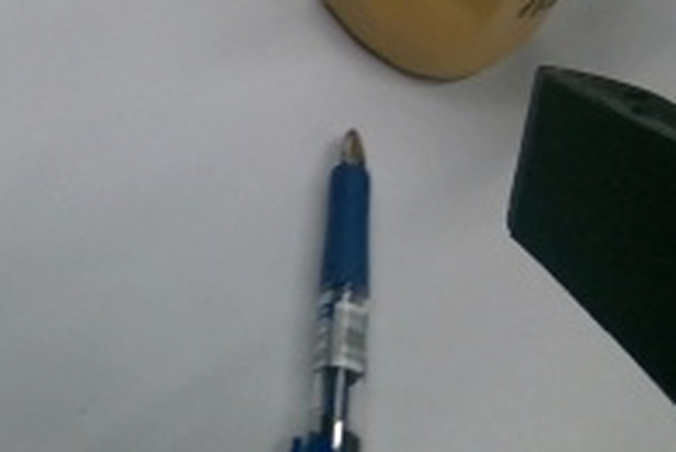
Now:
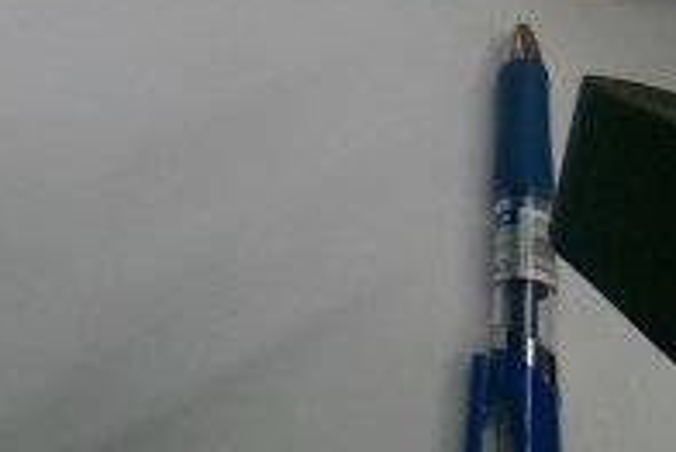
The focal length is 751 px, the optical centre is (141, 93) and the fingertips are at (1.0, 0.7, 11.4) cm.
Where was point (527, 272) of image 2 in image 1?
[340, 361]
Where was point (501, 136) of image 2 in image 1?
[329, 233]
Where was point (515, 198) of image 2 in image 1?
[335, 292]
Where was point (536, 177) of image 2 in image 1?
[353, 273]
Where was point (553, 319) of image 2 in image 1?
[359, 402]
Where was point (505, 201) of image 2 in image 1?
[327, 295]
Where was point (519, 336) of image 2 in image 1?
[330, 419]
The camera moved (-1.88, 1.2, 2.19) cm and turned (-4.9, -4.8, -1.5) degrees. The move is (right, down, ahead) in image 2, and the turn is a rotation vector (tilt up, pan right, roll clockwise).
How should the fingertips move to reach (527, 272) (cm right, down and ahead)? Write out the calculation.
Match in image 1: (340, 361)
Lens distortion: small
Corrected for the turn = (340, 361) rotated by (4.9, 4.8, 1.5) degrees = (396, 302)
Parallax in x = 396 - 527 = -131 px
Pixels from centre = 396 - 141 = 255 px
Depth = (focal length * move right - pixels from centre * move ahead) / parallax = (751 * (-1.88) - 255 * 2.19) / (-131) = (-1411.88 - 558.45) / (-131) = -1970.33 / (-131) = 15.0 cm
Right of the camera = (x - centre x) * depth / focal length = (527 - 141) * 15.0 / 751 = 7.7 cm
Down from the camera = (y - centre y) * depth / focal length = (272 - 93) * 15.0 / 751 = 3.6 cm
From the fingertips = (right, down, depth) - fingertips = (7.7, 3.6, 15.0) - (1.0, 0.7, 11.4) = (6.7, 2.9, 3.6) cm
Between the fingers? no
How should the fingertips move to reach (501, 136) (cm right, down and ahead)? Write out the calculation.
Match in image 1: (329, 233)
Lens distortion: small
Corrected for the turn = (329, 233) rotated by (4.9, 4.8, 1.5) degrees = (392, 176)
Parallax in x = 392 - 501 = -109 px
Pixels from centre = 392 - 141 = 251 px
Depth = (focal length * move right - pixels from centre * move ahead) / parallax = (751 * (-1.88) - 251 * 2.19) / (-109) = (-1411.88 - 549.69) / (-109) = -1961.57 / (-109) = 18.0 cm
Right of the camera = (x - centre x) * depth / focal length = (501 - 141) * 18.0 / 751 = 8.6 cm
Down from the camera = (y - centre y) * depth / focal length = (136 - 93) * 18.0 / 751 = 1.0 cm
From the fingertips = (right, down, depth) - fingertips = (8.6, 1.0, 18.0) - (1.0, 0.7, 11.4) = (7.6, 0.3, 6.6) cm
Between the fingers? no
